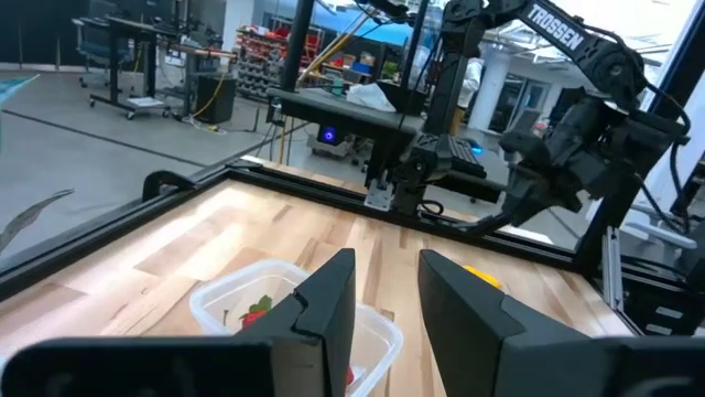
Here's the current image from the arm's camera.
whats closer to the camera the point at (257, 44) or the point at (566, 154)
The point at (566, 154) is nearer.
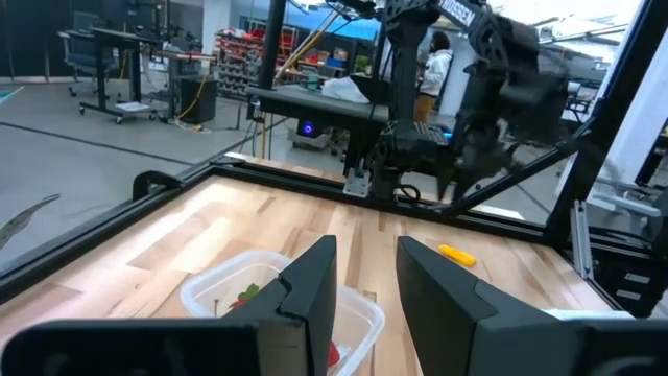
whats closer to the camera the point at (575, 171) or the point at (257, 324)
The point at (257, 324) is nearer.
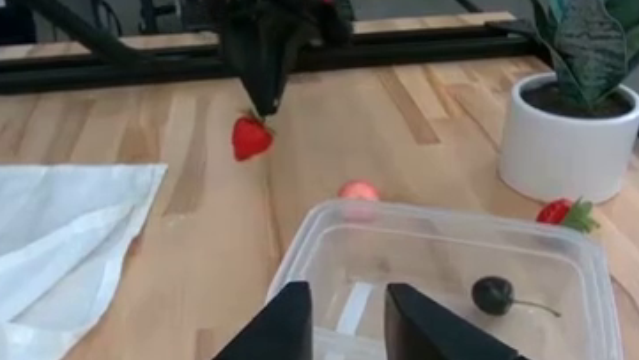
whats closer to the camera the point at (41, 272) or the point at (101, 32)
The point at (41, 272) is nearer.
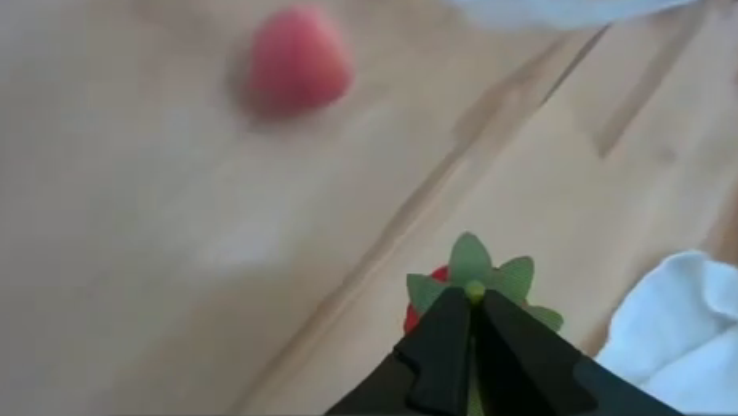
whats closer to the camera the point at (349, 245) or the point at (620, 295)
The point at (349, 245) is nearer.
